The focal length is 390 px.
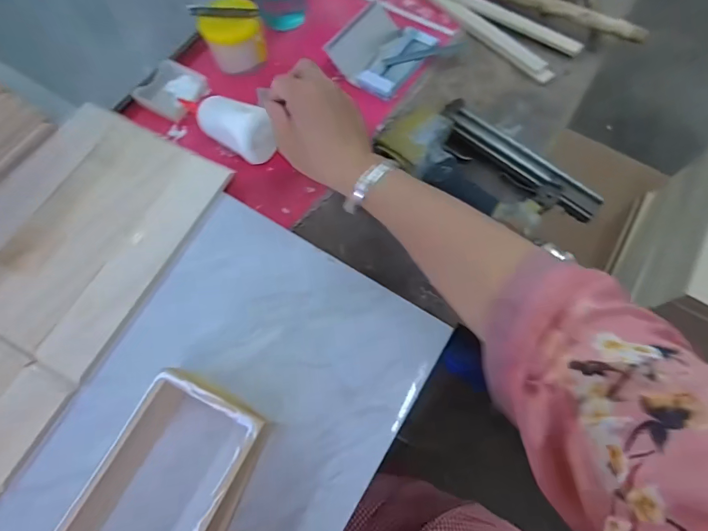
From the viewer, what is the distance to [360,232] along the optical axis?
0.45m

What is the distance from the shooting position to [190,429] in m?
0.36

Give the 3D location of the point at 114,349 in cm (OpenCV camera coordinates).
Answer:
(-23.8, 8.4, 38.5)

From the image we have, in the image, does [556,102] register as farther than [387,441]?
Yes

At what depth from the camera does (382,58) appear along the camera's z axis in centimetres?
54.4

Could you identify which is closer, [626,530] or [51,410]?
[626,530]

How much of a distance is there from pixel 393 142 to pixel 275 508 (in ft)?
1.21

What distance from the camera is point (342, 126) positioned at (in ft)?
1.12

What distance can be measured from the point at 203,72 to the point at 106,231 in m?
0.27

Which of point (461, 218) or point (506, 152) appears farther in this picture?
point (506, 152)

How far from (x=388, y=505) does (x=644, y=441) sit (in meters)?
0.33

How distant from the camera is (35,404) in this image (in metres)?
0.37

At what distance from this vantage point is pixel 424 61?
0.54 meters

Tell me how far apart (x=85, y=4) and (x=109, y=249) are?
394 millimetres

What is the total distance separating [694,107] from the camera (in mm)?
1347

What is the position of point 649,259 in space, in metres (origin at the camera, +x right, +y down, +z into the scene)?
(0.394, -0.007, 0.517)

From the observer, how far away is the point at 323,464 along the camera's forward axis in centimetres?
35.7

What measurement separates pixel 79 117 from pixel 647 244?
2.561 ft

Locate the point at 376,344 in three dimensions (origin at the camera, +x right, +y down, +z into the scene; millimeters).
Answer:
(22, 79, 388)

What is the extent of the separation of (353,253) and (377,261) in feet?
0.10

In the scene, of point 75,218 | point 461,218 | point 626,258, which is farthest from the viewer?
point 626,258

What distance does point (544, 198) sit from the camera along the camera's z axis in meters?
0.43

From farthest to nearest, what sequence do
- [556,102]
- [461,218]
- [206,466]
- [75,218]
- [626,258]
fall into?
[626,258] > [556,102] > [75,218] > [206,466] > [461,218]
